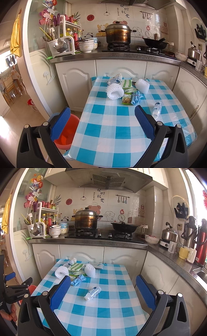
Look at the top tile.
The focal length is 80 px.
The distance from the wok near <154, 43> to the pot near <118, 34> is 15 in.
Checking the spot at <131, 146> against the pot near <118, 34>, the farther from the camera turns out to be the pot near <118, 34>.
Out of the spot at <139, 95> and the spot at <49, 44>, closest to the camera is the spot at <139, 95>.
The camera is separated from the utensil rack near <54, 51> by 21 in.
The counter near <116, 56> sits 21 in from the camera.
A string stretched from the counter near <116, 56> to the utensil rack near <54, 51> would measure 20 in.
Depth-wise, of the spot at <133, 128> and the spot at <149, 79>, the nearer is the spot at <133, 128>.
